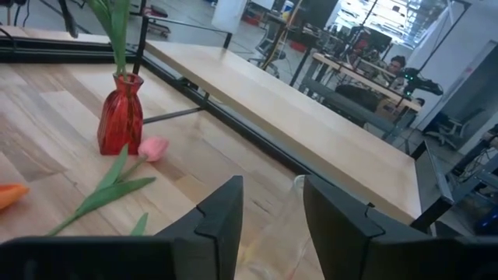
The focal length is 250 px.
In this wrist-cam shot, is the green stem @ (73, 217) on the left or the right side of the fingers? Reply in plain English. To center on the green stem @ (73, 217), the arm must translate left.
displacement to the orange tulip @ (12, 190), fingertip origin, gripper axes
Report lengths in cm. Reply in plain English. In the end effector's own frame, reaching the orange tulip @ (12, 190) takes a move of 23.8 cm left, 7.3 cm down and 11.1 cm forward.
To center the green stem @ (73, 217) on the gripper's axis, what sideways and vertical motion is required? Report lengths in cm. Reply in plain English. Aligning the claw with the green stem @ (73, 217) in the gripper's own frame takes 19.2 cm left and 10.8 cm down.
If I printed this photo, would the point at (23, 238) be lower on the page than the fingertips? Yes.
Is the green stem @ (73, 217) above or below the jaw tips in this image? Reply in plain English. In the image, the green stem @ (73, 217) is below the jaw tips.
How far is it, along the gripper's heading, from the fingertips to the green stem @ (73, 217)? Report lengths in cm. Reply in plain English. Ignoring sideways offset, the green stem @ (73, 217) is ahead of the fingertips along the gripper's axis by 11.6 cm.
